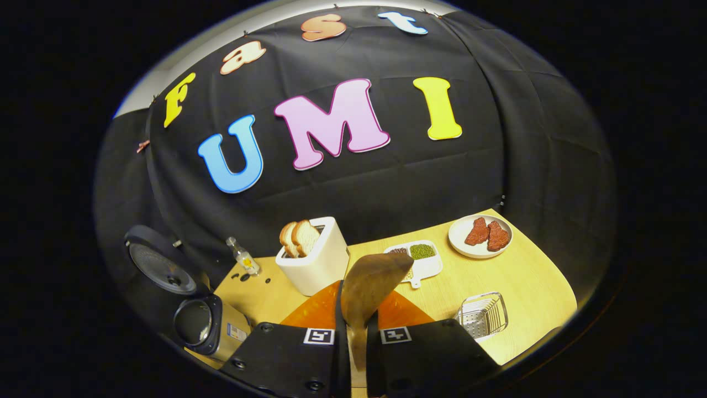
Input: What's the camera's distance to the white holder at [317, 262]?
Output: 37.1 centimeters or so.
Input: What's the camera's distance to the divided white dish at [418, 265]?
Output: 42.5 centimeters or so.
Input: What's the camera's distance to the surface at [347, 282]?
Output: 9.0 centimeters or so.
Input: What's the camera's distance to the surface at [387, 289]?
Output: 8.5 centimeters or so.
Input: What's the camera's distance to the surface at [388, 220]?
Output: 69.7 centimeters or so.
